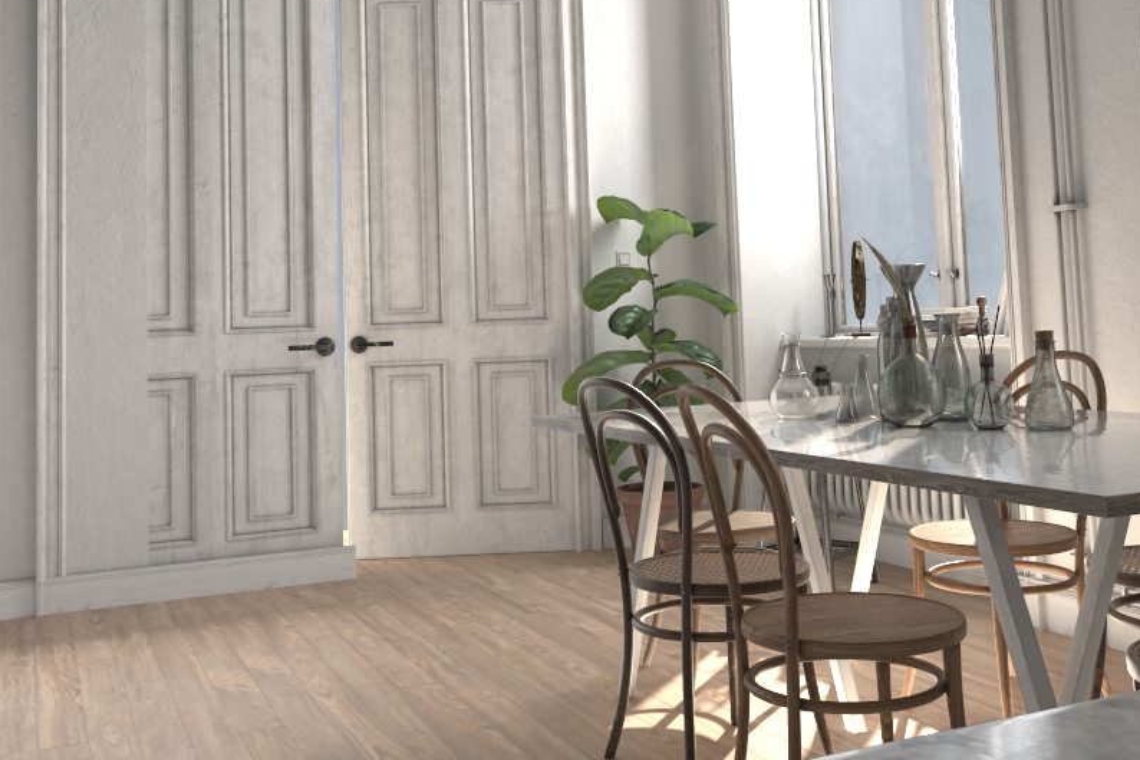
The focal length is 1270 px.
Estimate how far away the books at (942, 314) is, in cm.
511.9
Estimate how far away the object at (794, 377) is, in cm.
331.2
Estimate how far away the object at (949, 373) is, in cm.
305.4
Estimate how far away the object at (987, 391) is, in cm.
281.5
